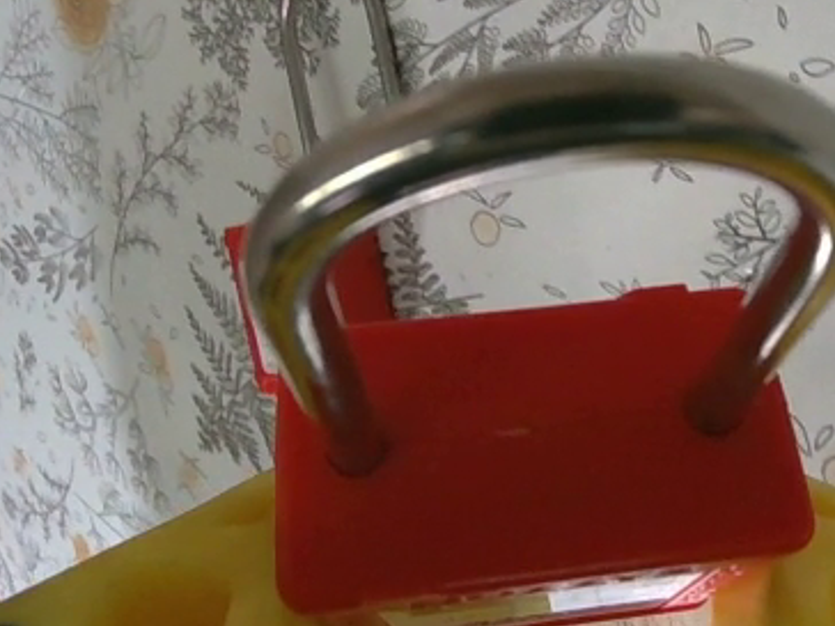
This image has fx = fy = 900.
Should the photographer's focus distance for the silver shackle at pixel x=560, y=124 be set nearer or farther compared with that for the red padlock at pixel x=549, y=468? Nearer
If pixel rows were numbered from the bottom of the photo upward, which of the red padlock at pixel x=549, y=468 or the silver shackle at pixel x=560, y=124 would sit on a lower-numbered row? The red padlock
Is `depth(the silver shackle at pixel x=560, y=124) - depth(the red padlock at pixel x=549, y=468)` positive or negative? Negative
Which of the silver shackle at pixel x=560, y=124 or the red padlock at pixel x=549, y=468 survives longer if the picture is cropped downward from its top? The red padlock
